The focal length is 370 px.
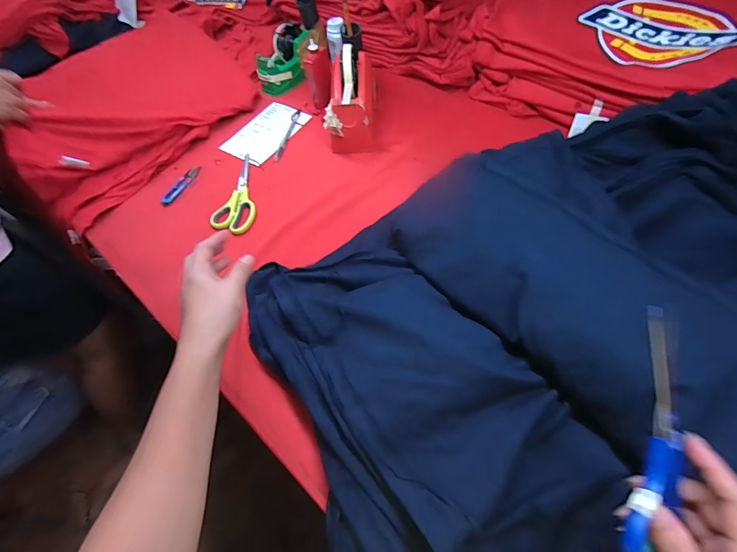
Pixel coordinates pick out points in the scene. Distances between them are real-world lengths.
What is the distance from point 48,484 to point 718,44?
2071 mm

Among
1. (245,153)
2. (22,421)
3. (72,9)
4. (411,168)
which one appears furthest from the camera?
(22,421)

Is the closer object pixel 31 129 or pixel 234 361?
pixel 234 361

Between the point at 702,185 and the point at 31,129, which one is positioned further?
the point at 31,129

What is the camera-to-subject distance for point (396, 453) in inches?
14.15

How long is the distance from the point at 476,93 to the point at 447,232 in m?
0.42

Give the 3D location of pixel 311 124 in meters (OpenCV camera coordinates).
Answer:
(-0.115, -0.303, 0.742)

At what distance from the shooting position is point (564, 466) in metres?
0.35

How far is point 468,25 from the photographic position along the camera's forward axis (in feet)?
2.17

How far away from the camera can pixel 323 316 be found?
438 millimetres

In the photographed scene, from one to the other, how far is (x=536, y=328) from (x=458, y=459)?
0.489 feet

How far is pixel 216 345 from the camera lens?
342mm

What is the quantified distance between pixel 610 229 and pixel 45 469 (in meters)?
1.78

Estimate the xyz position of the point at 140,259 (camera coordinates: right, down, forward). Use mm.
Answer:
(-379, -27, 617)

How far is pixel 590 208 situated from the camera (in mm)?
462

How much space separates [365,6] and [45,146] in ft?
2.17

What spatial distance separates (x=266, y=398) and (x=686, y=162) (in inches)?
24.39

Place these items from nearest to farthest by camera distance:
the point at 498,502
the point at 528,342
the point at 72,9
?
the point at 498,502 < the point at 528,342 < the point at 72,9

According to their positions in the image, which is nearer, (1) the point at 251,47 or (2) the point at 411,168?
(2) the point at 411,168

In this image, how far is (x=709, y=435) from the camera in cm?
32.1

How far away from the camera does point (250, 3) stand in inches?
41.01

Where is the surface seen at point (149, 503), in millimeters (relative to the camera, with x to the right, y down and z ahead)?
(-170, 177, 289)

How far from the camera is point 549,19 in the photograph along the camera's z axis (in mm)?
617
